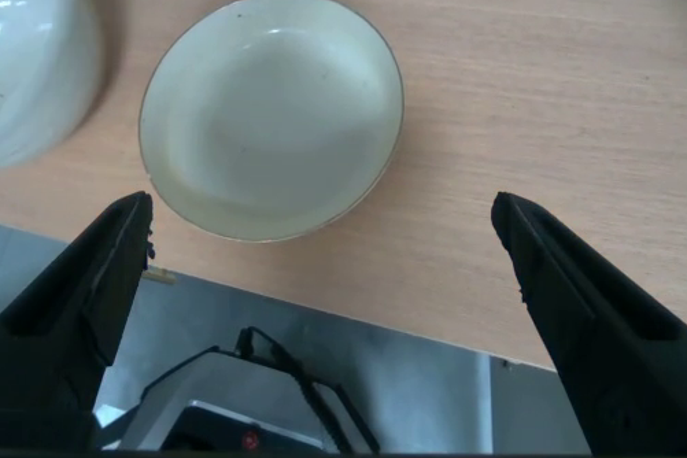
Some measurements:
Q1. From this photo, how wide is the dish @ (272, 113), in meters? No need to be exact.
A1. I'd put it at 0.15 meters.

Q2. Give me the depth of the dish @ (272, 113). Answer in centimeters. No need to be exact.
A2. Roughly 26 centimeters from the viewpoint.

